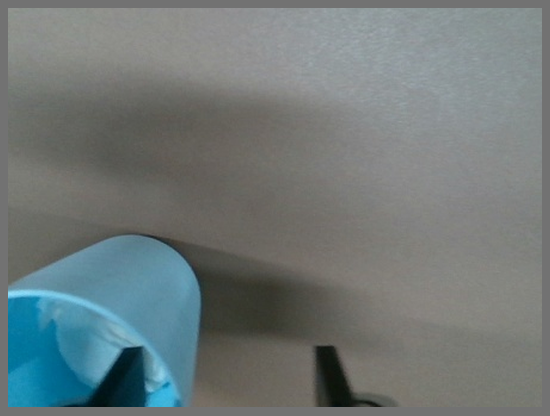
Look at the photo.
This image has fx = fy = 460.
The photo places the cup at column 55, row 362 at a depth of 180 millimetres.
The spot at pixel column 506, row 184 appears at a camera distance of 186 millimetres.
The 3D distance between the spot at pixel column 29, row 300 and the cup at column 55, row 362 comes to 28 millimetres.
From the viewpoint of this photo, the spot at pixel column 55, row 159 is 189 millimetres away.
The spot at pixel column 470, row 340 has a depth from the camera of 205 millimetres.
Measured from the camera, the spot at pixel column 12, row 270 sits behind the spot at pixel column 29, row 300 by 30 millimetres.
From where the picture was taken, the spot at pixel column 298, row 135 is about 184 millimetres away.
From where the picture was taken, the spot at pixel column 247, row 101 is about 181 millimetres away.
